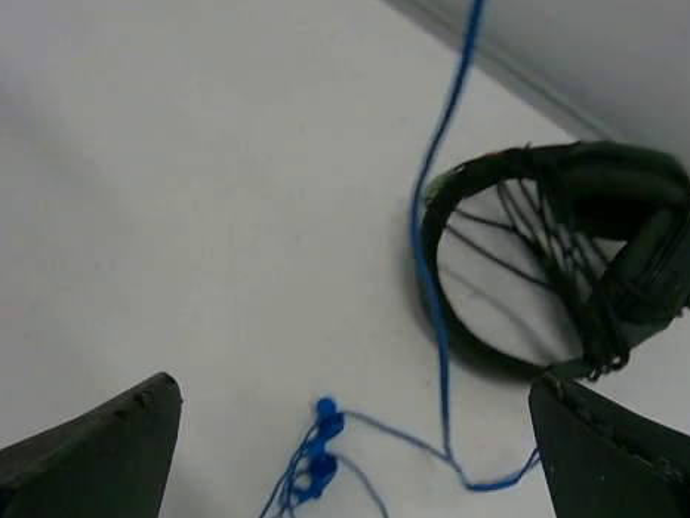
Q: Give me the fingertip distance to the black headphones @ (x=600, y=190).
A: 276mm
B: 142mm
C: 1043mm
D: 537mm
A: A: 276mm
